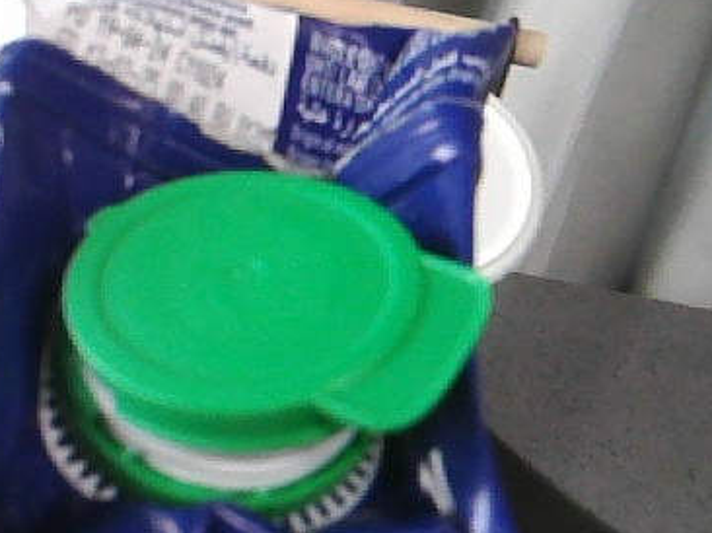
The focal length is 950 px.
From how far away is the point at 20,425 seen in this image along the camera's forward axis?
0.074 m

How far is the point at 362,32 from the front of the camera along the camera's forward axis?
9.3 cm

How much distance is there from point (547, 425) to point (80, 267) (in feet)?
1.313

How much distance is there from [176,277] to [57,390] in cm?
1.4

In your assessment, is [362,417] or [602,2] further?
[602,2]

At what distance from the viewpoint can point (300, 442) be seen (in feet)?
0.242

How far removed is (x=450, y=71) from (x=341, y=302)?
0.026 m

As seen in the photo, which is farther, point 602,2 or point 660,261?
point 660,261

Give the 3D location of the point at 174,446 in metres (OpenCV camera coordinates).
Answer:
(-0.014, 0.014, 0.074)

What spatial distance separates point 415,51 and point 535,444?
0.371m

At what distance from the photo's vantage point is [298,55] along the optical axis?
0.093 metres

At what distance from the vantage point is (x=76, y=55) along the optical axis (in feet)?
0.279

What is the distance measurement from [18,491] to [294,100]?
44 mm

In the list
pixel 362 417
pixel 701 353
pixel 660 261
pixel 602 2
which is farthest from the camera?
pixel 660 261

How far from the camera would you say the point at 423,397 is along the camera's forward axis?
0.238 ft

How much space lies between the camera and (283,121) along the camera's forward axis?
93 millimetres

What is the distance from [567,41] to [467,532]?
43.6 cm

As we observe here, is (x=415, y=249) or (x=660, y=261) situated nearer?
(x=415, y=249)

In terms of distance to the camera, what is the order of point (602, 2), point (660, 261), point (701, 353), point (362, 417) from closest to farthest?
1. point (362, 417)
2. point (602, 2)
3. point (701, 353)
4. point (660, 261)

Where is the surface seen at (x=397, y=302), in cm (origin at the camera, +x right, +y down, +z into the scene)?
(0.3, 0.3, 7.7)

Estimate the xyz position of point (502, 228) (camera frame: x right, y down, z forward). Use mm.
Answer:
(45, -12, 300)

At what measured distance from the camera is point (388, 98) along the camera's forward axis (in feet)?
0.303

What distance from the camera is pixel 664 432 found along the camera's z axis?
46.8cm
